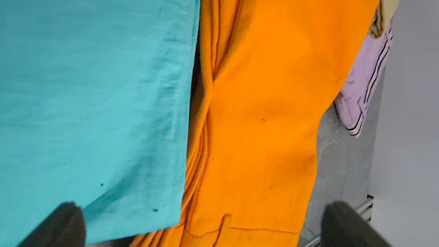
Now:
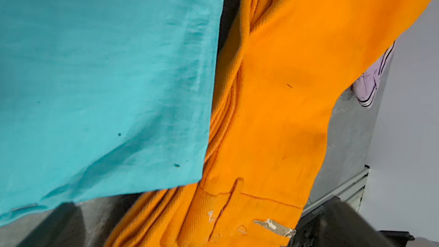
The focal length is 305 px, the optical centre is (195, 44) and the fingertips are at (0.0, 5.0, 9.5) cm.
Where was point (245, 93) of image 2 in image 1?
[217, 136]
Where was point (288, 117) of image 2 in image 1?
[268, 147]
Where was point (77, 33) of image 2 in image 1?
[60, 99]
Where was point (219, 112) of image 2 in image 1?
[193, 158]
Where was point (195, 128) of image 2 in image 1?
[171, 173]
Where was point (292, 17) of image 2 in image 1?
[252, 58]
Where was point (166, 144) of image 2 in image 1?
[145, 191]
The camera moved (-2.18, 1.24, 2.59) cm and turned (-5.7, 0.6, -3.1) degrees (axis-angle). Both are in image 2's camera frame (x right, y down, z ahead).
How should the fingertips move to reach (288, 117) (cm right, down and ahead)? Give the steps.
In image 1: (268, 147)
Lens distortion: small
Without the rotation = (268, 147) rotated by (5.7, -0.6, 3.1) degrees = (258, 118)
Shift in x = 258 - 288 = -30 px
Pixels from centre = 258 - 195 = 63 px
Depth = (focal length * move right - pixels from centre * move ahead) / shift = (305 * (-2.18) - 63 * 2.59) / (-30) = (-664.9 - 163.17) / (-30) = -828.07 / (-30) = 27.6 cm
Right of the camera ≈ 8.4 cm
Down from the camera ≈ 6.2 cm
Offset = (right, down, depth) - fingertips = (8.4, 6.2, 27.6) - (0.0, 5.0, 9.5) = (8.4, 1.2, 18.1) cm
If I closed now, would that point be between the fingertips? no
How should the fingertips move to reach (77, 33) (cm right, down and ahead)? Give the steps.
In image 1: (60, 99)
Lens distortion: small, but non-square pixels can throw off triangulation
Estimated depth ≈ 14.0 cm
Right of the camera = (x - centre x) * depth / focal length = (77 - 195) * 14.0 / 305 = -5.4 cm
Down from the camera = (y - centre y) * depth / focal length = (33 - 44) * 14.0 / 305 = -0.5 cm
Offset = (right, down, depth) - fingertips = (-5.4, -0.5, 14.0) - (0.0, 5.0, 9.5) = (-5.4, -5.5, 4.5) cm
If I closed now, would that point be between the fingertips? no
